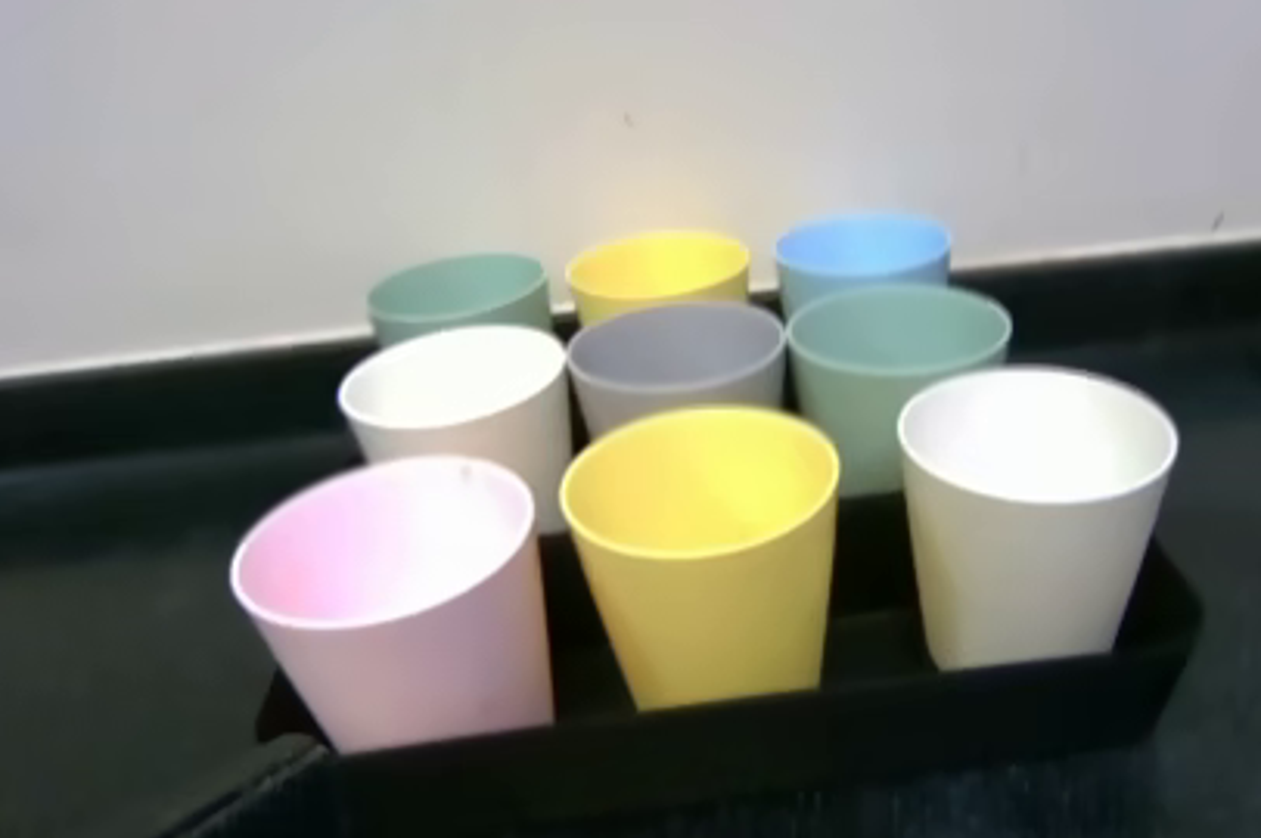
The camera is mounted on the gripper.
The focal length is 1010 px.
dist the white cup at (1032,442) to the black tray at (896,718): 0.101 metres
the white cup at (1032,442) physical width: 0.066 metres
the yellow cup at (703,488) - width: 0.066 metres
